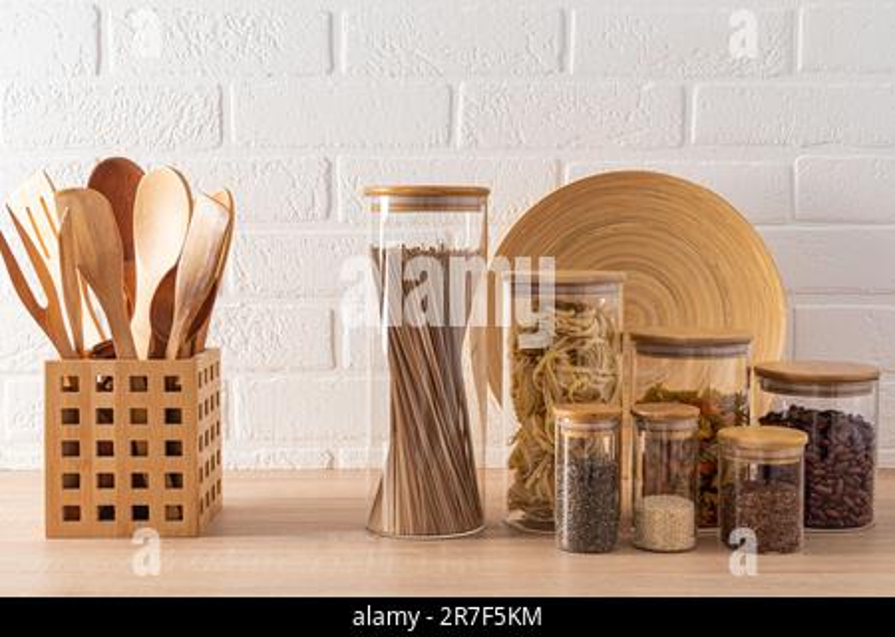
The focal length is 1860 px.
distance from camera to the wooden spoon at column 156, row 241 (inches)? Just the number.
59.1
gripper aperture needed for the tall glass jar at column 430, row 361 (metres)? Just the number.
0.086
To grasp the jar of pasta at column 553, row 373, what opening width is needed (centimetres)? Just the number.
9.5
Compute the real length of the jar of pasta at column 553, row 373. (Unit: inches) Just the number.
8.3
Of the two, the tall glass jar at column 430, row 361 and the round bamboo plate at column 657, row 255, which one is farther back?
round bamboo plate
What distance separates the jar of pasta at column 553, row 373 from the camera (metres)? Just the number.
1.491
